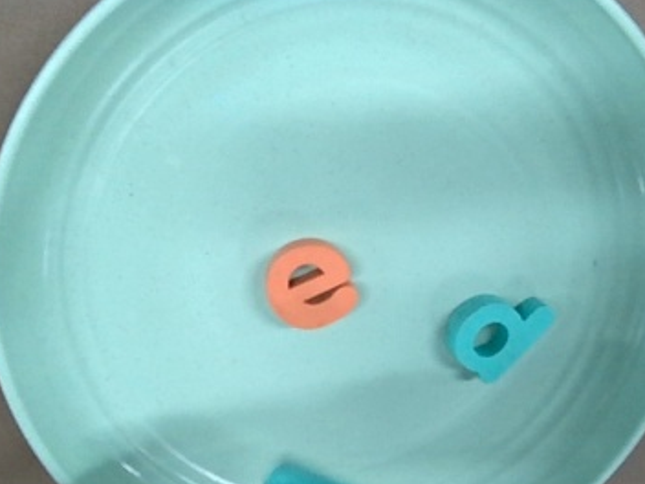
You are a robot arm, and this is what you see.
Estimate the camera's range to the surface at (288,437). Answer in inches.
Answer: 8.7 inches.
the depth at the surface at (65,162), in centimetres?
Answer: Somewhere near 18.4 centimetres.
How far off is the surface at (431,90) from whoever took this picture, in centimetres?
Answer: 20.1 centimetres, roughly.
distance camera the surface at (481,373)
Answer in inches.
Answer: It's roughly 8.6 inches from the lens.
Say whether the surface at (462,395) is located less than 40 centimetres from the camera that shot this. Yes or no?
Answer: yes
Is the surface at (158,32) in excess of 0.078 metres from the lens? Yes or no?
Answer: yes
